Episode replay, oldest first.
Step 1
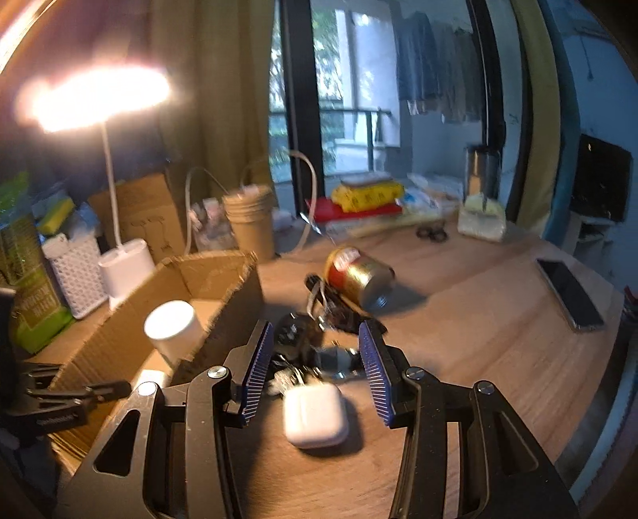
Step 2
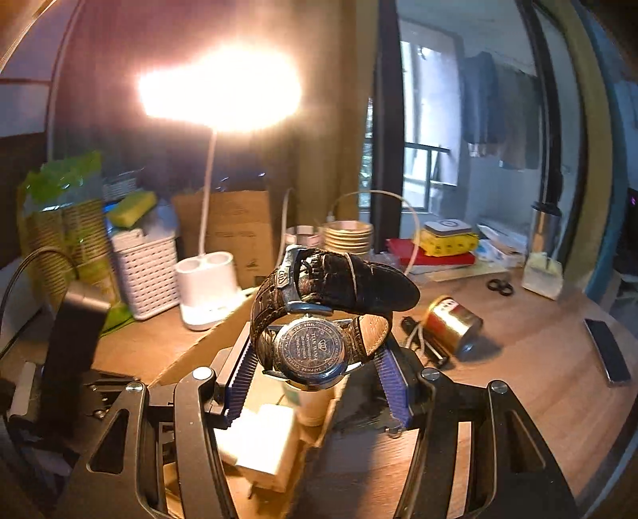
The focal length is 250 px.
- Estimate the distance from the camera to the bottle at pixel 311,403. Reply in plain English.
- That's 161 millimetres.
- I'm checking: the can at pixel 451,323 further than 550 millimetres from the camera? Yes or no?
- no
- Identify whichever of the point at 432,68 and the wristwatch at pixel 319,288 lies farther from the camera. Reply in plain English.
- Farther: the point at 432,68
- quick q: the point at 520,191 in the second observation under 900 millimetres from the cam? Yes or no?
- no
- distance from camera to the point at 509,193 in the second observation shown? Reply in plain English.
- 1775 millimetres.
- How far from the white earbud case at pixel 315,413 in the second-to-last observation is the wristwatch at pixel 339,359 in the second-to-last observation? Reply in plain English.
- My estimate is 63 millimetres.
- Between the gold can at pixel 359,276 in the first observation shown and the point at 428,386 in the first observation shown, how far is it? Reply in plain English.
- I'd say 185 millimetres.
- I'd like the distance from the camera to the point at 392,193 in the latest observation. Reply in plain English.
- That's 590 millimetres.
